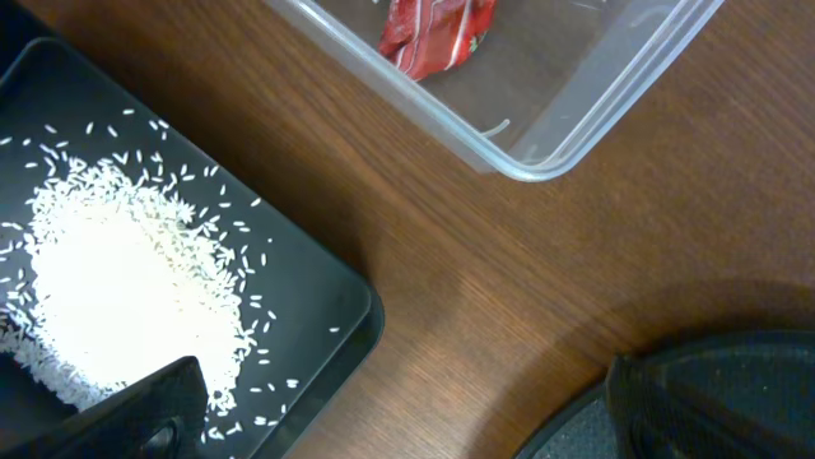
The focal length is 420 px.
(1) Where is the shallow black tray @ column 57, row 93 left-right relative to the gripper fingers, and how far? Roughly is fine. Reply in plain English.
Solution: I need to move sideways to line up with the shallow black tray @ column 57, row 93, and the move is 20 cm left.
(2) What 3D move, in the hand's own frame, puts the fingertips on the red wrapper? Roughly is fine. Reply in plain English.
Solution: To land the fingertips on the red wrapper, translate the gripper 2 cm right, 7 cm up and 17 cm forward.
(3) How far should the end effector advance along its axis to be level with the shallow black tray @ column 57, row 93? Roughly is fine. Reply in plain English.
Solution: To be level with the shallow black tray @ column 57, row 93, the gripper must still advance 18 cm.
